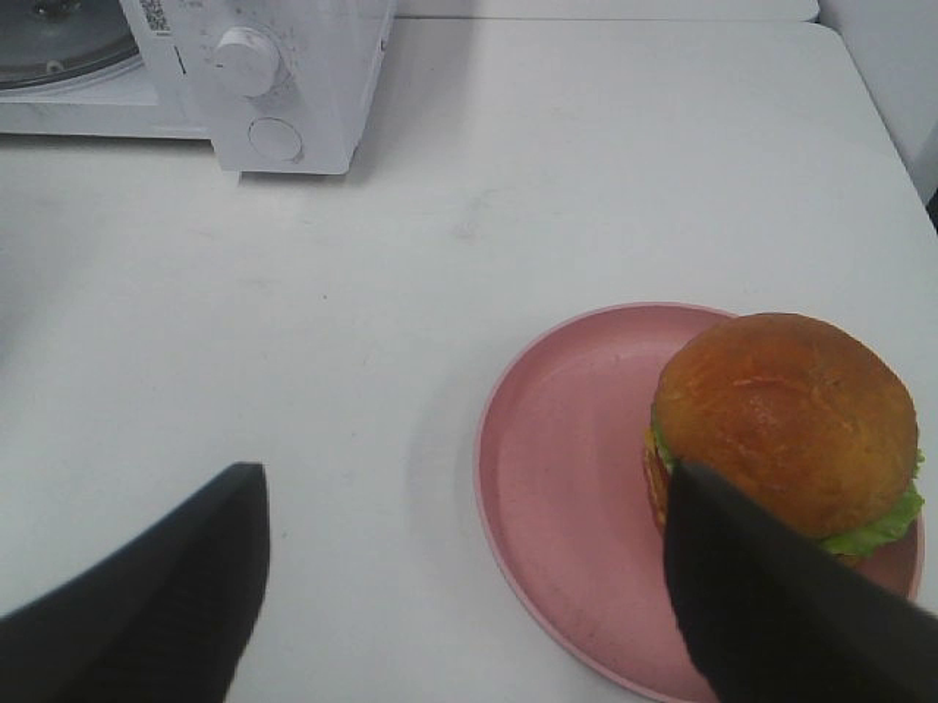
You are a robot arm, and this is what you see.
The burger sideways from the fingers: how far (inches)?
Right by 5.0 inches.
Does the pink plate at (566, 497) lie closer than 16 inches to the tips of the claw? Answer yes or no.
Yes.
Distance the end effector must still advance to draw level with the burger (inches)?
6.1 inches.
